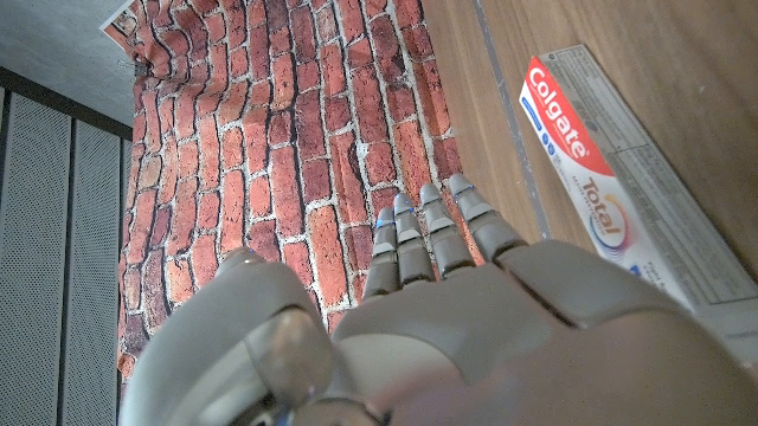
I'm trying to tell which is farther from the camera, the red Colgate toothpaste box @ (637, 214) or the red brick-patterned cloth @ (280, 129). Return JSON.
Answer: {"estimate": "red brick-patterned cloth"}
